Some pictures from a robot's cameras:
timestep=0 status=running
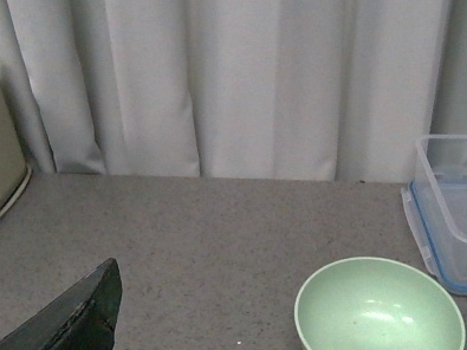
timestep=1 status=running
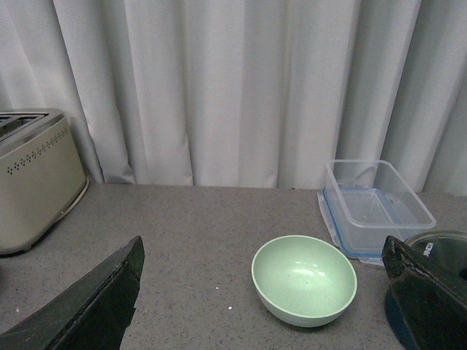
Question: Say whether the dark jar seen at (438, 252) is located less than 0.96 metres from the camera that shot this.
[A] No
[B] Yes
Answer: [B] Yes

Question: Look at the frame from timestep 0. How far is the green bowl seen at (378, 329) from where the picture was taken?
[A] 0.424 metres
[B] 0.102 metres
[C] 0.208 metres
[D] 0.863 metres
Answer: [A] 0.424 metres

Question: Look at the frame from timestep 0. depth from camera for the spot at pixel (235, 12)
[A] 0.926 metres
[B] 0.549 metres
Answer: [B] 0.549 metres

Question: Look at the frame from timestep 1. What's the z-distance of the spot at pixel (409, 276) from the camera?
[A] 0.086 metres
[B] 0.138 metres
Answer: [A] 0.086 metres

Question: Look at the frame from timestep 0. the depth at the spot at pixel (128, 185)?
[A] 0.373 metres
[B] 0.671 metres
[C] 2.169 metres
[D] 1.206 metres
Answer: [B] 0.671 metres

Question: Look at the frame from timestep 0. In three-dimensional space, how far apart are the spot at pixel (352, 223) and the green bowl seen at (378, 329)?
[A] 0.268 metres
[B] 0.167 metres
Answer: [B] 0.167 metres

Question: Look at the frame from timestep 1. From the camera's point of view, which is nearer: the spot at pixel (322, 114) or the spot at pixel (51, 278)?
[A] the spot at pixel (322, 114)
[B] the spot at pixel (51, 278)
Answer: [B] the spot at pixel (51, 278)

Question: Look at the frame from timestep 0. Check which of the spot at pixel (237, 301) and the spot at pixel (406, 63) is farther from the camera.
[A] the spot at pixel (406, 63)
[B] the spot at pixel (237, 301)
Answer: [A] the spot at pixel (406, 63)

